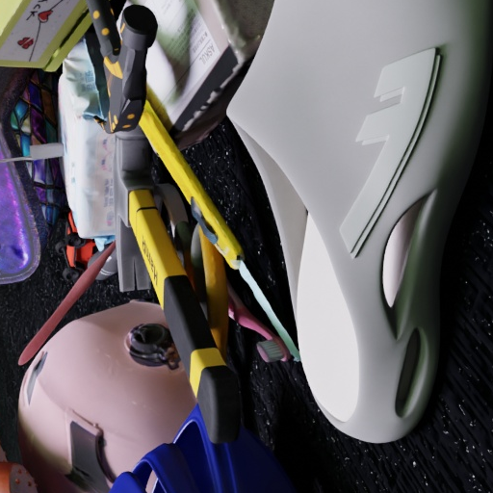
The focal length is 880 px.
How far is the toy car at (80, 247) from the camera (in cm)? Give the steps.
Edge pixels: (68, 210), (68, 282)
Actual size ≈ 8.3 cm
Size in the image = 282 − 210 = 72 px
Distance from the camera = focal length × actual size / size in the image = 880 × 8.3 / 72 = 101.4 cm
